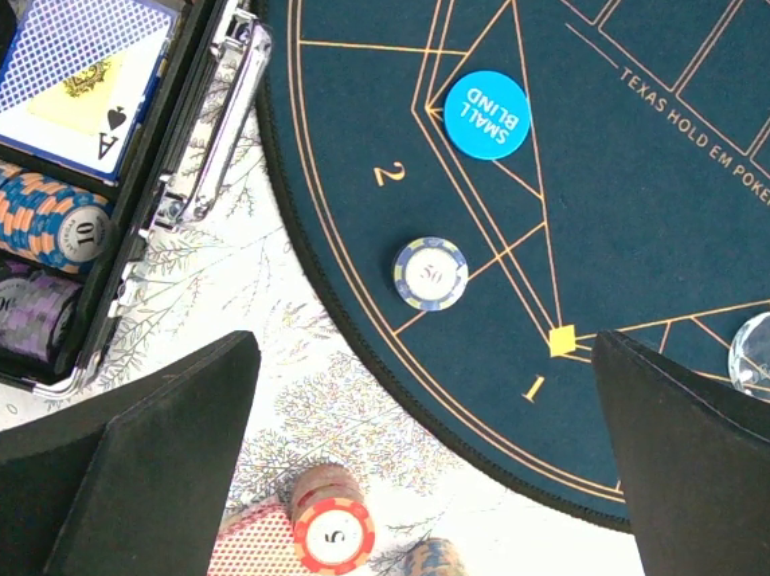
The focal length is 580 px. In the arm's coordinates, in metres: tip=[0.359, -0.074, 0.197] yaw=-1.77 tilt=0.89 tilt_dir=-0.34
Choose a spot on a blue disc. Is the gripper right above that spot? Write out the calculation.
Blue disc: at (487, 117)
Going straight down, the gripper lands at: (379, 298)
Offset right in the picture ≈ 0.060 m
Offset up in the picture ≈ 0.102 m
Picture right, in the arm's axes = (cos(yaw), sin(yaw)) = (cos(-1.77), sin(-1.77)) = (-0.198, -0.980)
Picture up, in the arm's axes = (-sin(yaw), cos(yaw)) = (0.980, -0.198)
Move = offset right × picture right + offset up × picture up = 0.060 × (-0.198, -0.980) + 0.102 × (0.980, -0.198) = (0.088, -0.079) m
Goal = tip + move = (0.359, -0.074) + (0.088, -0.079) = (0.447, -0.153) m
Length of the move = √(0.088² + (-0.079)²) = 0.118 m
Lined up (within 0.02 m)? 0.118 ≥ 0.02, so no
